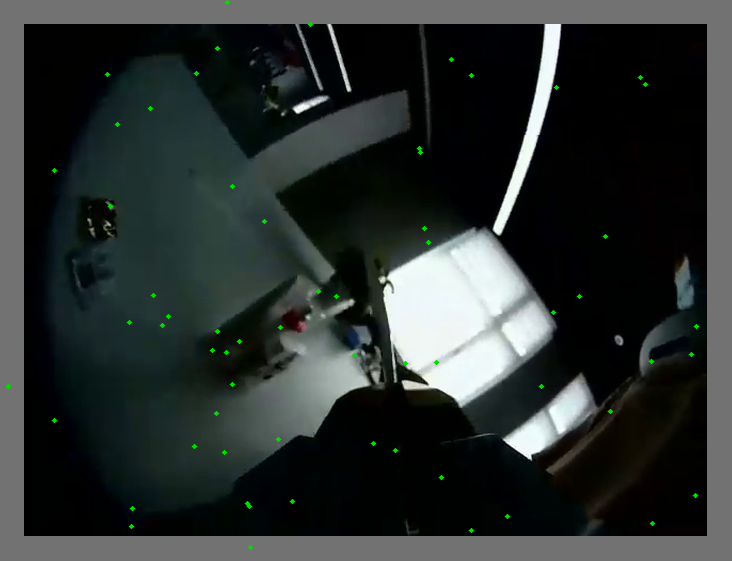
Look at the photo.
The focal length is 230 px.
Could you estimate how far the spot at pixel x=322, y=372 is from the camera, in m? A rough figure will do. Around 0.6 meters
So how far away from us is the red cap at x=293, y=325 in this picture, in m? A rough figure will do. Around 0.3 meters
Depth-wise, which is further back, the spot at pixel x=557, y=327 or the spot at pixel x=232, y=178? The spot at pixel x=557, y=327
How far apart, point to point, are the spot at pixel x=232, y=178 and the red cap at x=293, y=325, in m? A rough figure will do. Around 0.6 meters
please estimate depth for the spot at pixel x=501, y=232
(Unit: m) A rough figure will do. Around 2.5 meters
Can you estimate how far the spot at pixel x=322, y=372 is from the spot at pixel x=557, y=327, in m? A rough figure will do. Around 2.8 meters
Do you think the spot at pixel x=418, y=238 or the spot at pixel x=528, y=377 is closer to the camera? The spot at pixel x=528, y=377
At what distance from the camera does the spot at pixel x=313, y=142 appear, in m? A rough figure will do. Around 2.2 meters
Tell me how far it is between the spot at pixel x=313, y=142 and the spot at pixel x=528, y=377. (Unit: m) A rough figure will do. Around 3.7 meters
